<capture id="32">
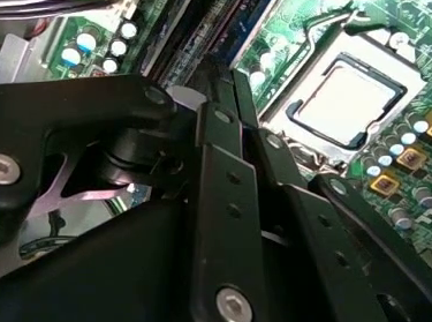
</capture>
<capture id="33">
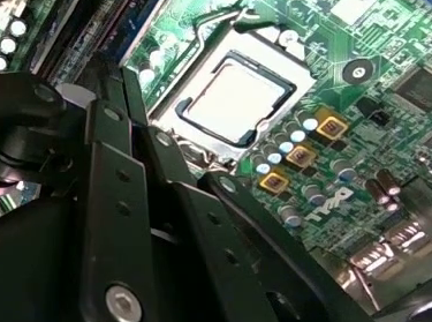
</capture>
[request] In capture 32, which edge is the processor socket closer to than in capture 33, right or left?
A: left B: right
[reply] B: right
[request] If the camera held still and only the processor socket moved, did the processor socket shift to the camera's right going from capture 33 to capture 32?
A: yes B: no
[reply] A: yes
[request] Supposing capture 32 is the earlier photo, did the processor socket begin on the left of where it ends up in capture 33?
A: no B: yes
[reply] A: no
